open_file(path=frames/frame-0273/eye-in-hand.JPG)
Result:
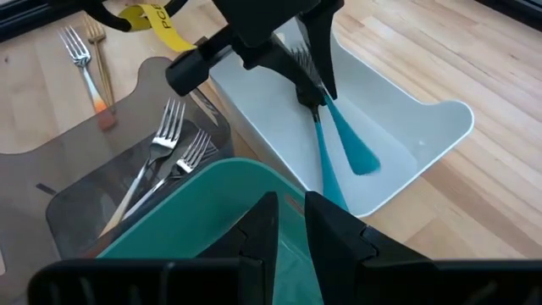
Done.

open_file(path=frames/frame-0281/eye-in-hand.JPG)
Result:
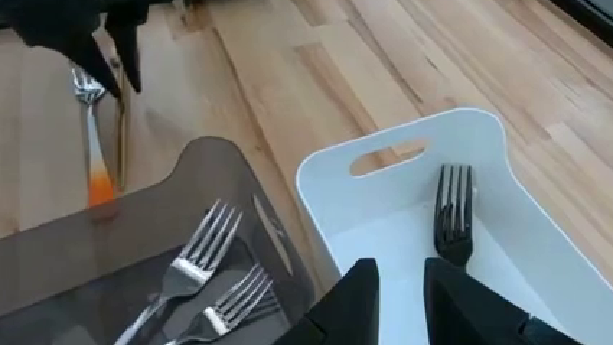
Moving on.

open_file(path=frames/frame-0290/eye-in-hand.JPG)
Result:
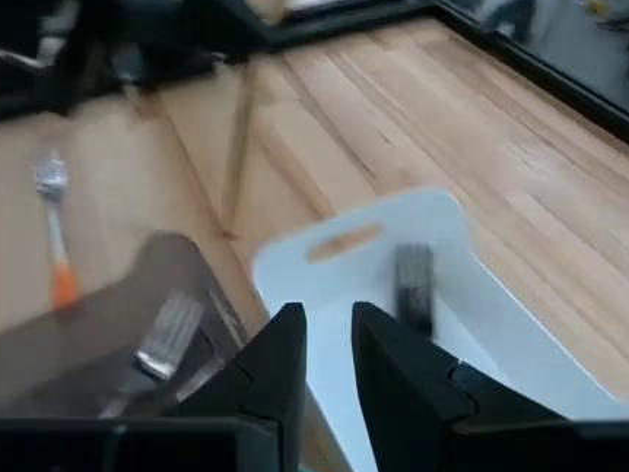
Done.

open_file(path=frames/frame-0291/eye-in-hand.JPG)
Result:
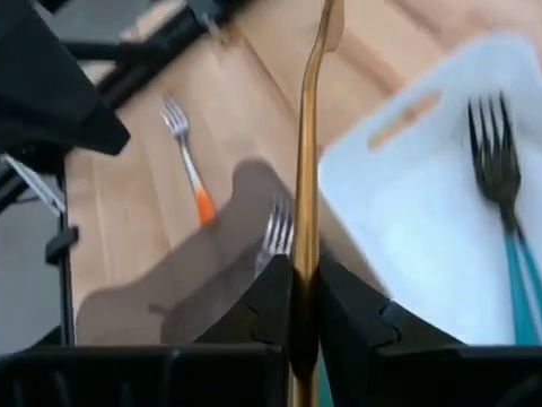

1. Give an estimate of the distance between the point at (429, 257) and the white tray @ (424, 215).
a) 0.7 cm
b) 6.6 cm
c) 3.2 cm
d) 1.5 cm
c
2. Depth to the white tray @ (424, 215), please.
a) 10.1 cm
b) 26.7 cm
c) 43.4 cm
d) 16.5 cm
b
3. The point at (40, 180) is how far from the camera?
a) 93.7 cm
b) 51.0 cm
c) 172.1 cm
b
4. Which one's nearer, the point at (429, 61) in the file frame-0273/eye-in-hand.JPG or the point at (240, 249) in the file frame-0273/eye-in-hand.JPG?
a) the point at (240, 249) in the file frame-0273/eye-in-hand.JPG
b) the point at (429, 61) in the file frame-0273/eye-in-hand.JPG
a
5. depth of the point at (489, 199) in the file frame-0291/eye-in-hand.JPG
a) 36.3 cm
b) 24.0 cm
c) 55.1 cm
b
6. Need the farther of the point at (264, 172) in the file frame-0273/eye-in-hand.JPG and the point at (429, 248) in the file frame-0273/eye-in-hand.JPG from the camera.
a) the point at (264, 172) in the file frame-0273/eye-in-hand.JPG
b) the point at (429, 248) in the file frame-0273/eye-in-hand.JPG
b
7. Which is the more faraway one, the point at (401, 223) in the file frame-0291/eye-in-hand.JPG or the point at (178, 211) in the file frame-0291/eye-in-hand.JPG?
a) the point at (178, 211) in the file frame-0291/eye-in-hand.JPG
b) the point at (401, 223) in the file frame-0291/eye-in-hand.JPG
a
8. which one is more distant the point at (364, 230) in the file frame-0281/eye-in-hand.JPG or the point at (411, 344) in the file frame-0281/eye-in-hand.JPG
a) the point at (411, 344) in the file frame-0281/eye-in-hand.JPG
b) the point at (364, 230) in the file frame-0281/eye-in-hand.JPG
b
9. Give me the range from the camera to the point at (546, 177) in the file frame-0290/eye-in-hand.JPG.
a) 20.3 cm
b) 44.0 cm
b
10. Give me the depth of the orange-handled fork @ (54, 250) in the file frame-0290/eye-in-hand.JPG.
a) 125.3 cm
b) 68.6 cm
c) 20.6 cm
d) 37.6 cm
d
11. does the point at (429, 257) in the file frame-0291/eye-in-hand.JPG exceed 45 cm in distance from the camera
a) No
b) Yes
a
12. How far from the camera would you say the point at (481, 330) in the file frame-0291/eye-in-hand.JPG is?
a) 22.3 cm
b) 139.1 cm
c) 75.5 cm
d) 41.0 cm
a
